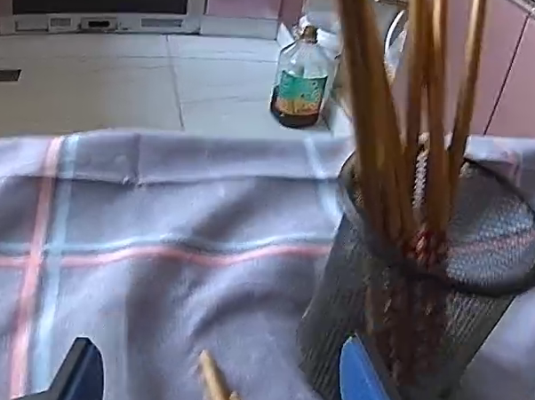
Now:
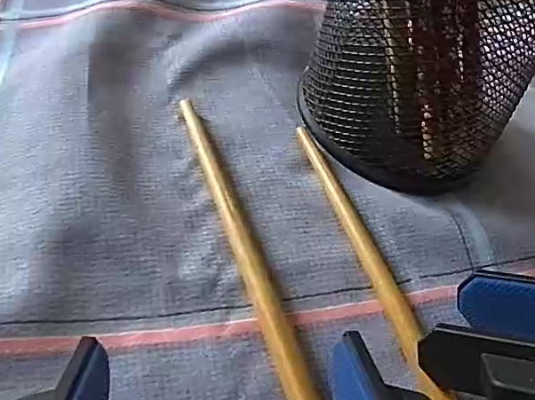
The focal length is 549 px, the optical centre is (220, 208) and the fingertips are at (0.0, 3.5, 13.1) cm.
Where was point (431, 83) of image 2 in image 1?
[401, 347]
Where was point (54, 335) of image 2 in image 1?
out of view
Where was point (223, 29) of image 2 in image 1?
[236, 279]
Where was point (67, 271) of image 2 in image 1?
out of view
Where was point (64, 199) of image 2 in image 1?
out of view
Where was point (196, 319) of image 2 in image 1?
out of view
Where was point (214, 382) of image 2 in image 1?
out of view
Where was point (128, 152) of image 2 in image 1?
[158, 399]
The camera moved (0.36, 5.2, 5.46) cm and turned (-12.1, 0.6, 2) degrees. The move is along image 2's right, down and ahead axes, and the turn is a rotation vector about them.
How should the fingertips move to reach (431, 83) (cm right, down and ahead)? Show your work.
Same point in image 1: (401, 347)
Lens distortion: too large to triangulate
Depth by eye ≈ 15.3 cm
Right of the camera ≈ 6.3 cm
Down from the camera ≈ -3.7 cm
Offset = (right, down, depth) - fingertips = (6.3, -3.7, 15.3) - (0.0, 3.5, 13.1) = (6.3, -7.2, 2.2) cm
Would the fingertips close on that exact spot? no
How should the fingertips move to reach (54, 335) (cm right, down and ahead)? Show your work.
Same point in image 1: out of view, so can't triangulate
Depth by eye ≈ 13.6 cm
Right of the camera ≈ -4.3 cm
Down from the camera ≈ 3.3 cm
Offset = (right, down, depth) - fingertips = (-4.3, 3.3, 13.6) - (0.0, 3.5, 13.1) = (-4.3, -0.2, 0.5) cm
Would the fingertips close on that exact spot? maybe
